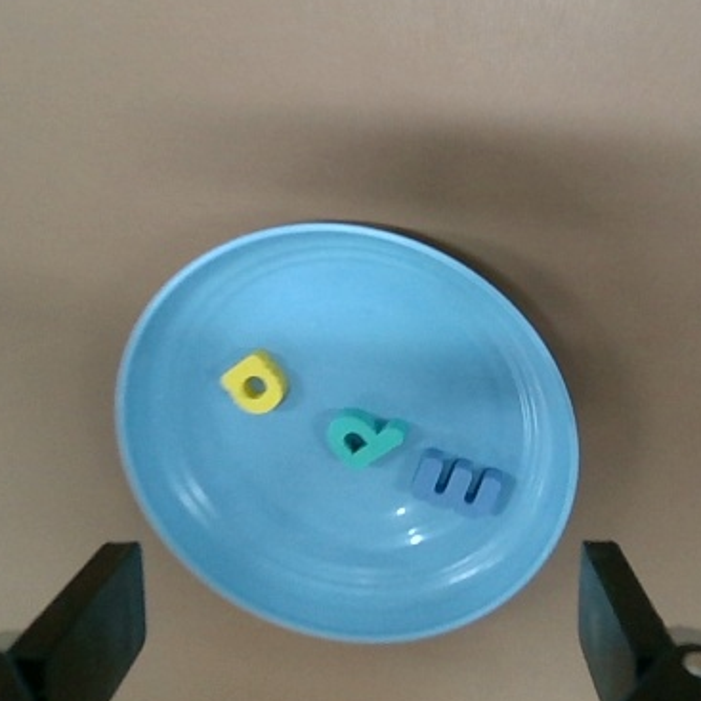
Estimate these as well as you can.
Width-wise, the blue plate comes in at 194 mm.
